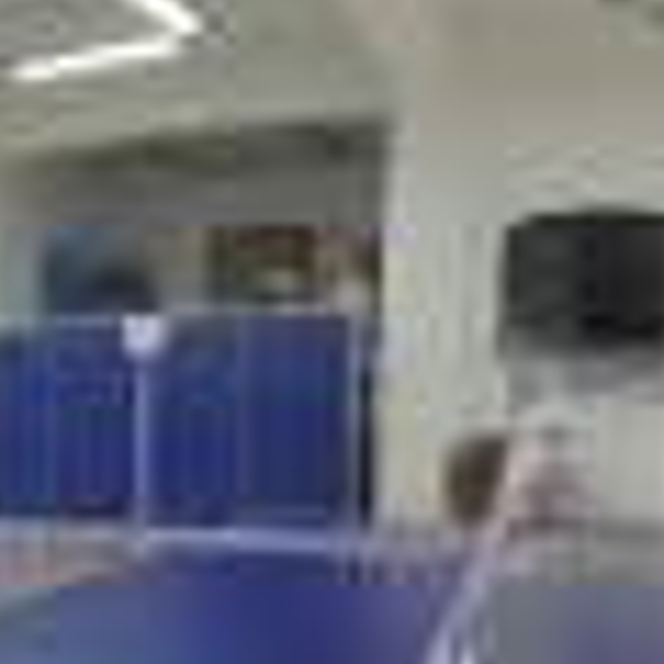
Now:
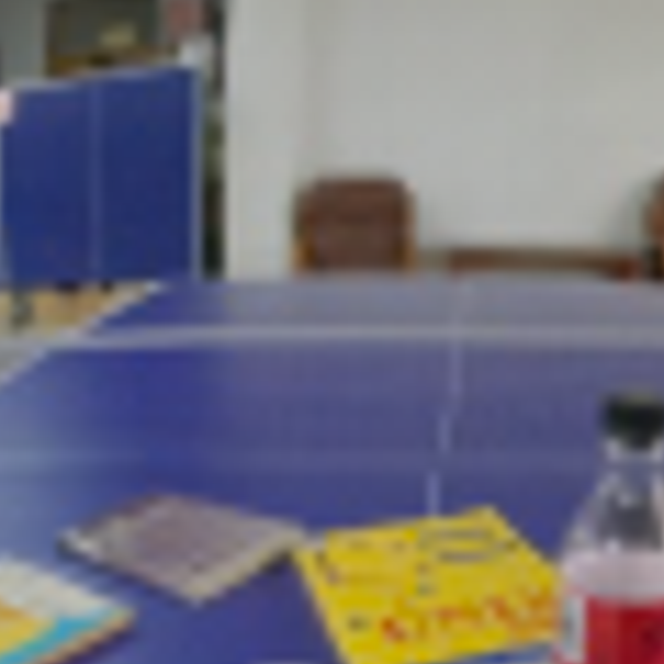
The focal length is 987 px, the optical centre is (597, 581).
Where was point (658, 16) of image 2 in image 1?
out of view
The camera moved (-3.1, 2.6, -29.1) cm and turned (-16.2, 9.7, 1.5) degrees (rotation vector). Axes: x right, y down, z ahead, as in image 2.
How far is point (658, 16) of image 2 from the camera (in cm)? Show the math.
Match in image 1: out of view, so can't triangulate
Depth by eye ≈ 566.8 cm
